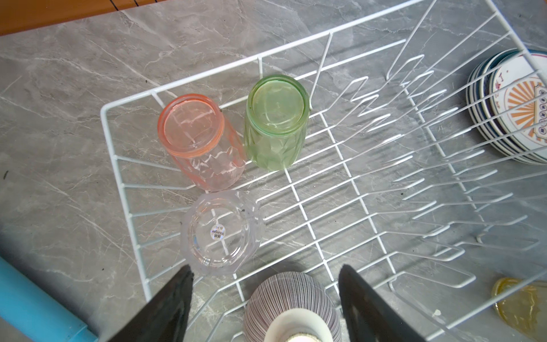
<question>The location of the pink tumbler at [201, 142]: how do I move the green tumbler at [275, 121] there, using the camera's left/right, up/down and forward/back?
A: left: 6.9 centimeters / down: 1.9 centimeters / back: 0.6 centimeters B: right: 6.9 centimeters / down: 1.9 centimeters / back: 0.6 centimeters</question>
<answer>A</answer>
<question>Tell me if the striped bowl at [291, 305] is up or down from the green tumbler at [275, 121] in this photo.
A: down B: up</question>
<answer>A</answer>
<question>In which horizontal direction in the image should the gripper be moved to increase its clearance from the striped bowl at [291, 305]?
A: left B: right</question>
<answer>A</answer>
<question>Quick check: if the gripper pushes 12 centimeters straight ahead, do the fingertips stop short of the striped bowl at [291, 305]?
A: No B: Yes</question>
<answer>A</answer>
